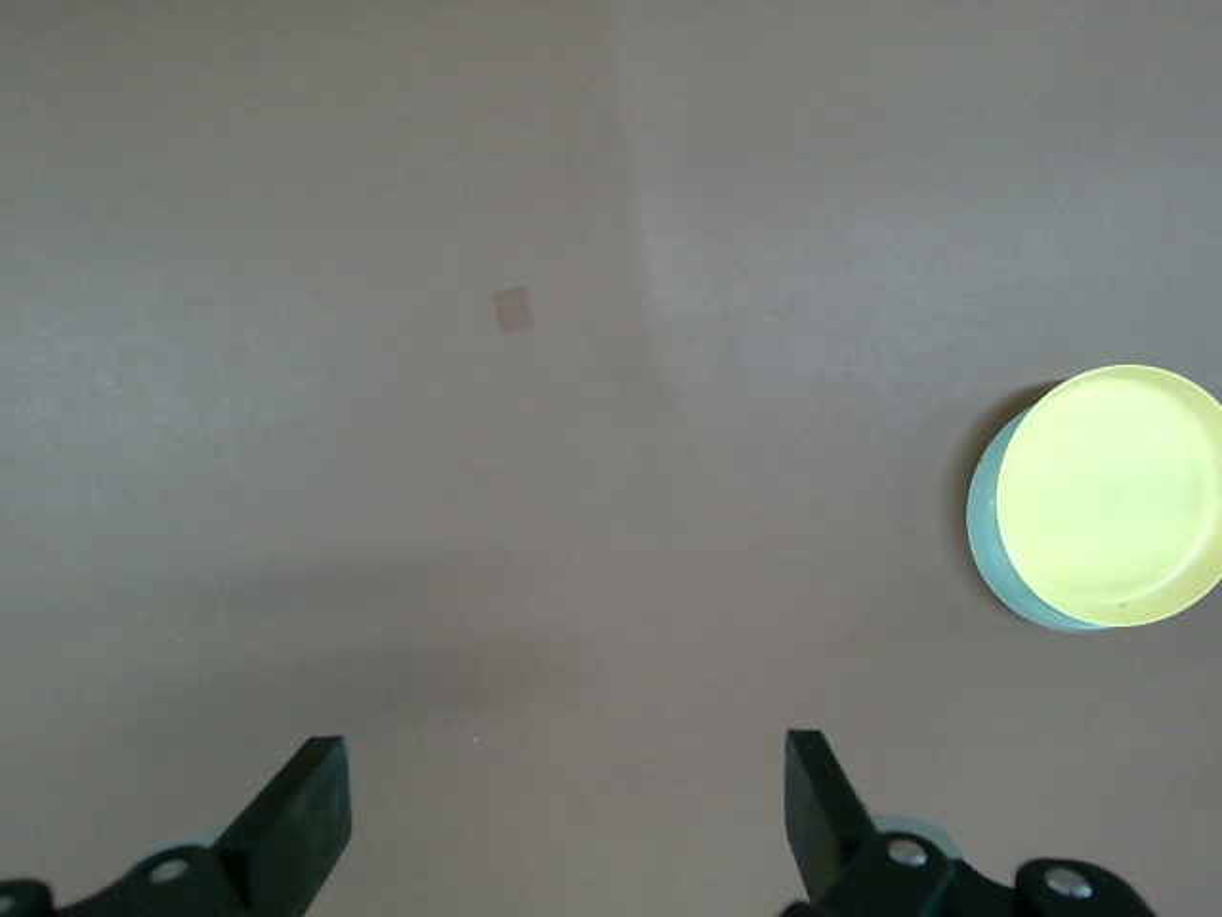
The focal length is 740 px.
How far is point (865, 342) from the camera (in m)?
0.54
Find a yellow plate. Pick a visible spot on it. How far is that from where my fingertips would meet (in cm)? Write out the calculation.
Where the fingertips would meet: pixel (570, 746), depth ≈ 16.4 cm
Yellow plate: pixel (1110, 478), depth ≈ 53.5 cm
Ahead = object depth - fingertip depth = 53.5 - 16.4 = 37.1 cm
Right of the fingertips ≈ 37.0 cm
Down from the fingertips ≈ -5.4 cm
Total distance = √(ahead² + right² + down²) = √(37.1² + 37.0² + (-5.4)²) = 52.7 cm
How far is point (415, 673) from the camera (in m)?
0.54
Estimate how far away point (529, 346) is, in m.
0.53
